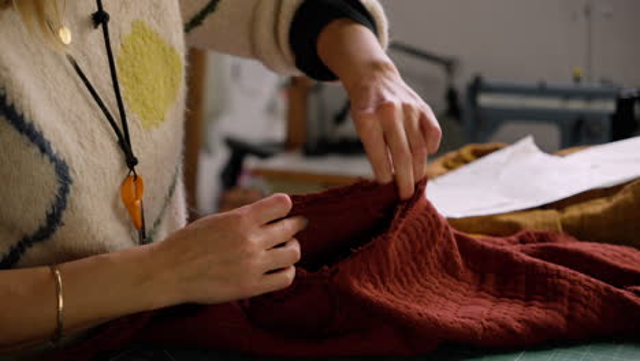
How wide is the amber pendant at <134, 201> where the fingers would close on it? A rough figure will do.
Something like 17 mm.
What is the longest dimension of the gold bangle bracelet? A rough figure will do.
close to 61 mm
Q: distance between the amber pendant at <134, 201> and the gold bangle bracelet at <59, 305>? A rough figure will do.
Approximately 178 mm.
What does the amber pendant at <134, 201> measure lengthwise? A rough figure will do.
I'd say 60 mm.
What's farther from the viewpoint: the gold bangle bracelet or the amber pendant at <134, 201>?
The amber pendant sits farther back.
